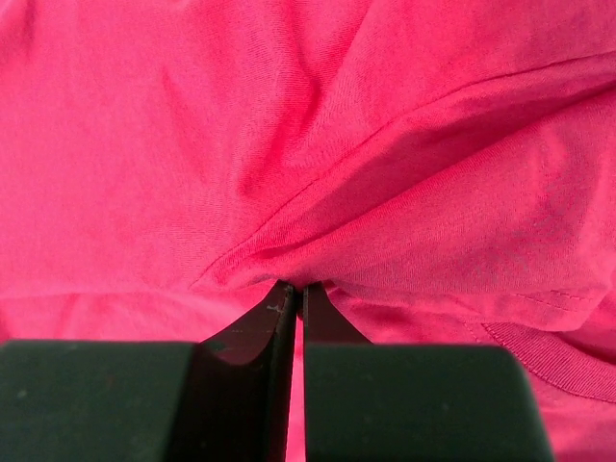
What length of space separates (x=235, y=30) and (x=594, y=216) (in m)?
0.134

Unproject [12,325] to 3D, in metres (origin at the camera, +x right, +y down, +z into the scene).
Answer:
(-0.151, 0.048, 0.185)

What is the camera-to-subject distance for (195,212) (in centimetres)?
14.5

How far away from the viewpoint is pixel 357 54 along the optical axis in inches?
4.77

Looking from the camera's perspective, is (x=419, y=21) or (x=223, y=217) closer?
(x=419, y=21)

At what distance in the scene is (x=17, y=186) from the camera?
0.155 metres

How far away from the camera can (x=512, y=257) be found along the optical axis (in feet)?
0.426

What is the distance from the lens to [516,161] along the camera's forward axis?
0.123 meters

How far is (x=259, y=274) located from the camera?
0.470 feet

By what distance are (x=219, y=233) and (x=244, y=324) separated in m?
0.060

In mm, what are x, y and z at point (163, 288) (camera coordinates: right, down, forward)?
(-64, 25, 156)

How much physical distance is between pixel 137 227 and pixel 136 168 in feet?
0.078

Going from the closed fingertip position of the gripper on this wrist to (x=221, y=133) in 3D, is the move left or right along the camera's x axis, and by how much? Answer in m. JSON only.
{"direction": "left", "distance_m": 0.028}

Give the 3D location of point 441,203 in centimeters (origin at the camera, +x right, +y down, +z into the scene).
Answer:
(4.3, -0.8, 12.9)

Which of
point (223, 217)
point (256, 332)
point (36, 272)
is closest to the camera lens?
point (256, 332)

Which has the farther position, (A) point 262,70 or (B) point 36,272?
(B) point 36,272

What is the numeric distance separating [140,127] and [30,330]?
0.126 m

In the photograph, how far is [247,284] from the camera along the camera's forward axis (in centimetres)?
14.8

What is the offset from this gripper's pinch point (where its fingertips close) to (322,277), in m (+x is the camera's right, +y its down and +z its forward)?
(0.008, -0.001, -0.008)

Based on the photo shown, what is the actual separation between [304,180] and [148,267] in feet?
0.245

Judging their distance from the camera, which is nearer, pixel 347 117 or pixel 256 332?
pixel 256 332

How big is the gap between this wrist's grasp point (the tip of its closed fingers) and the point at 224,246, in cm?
3.2

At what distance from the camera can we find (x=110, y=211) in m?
0.154

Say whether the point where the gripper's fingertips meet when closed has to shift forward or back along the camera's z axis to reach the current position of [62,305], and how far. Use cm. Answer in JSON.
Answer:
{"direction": "forward", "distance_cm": 3.4}

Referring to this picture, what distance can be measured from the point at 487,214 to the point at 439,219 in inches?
0.62

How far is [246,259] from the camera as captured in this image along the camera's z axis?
0.146 meters

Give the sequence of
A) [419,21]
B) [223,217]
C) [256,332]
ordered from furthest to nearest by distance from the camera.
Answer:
1. [223,217]
2. [419,21]
3. [256,332]
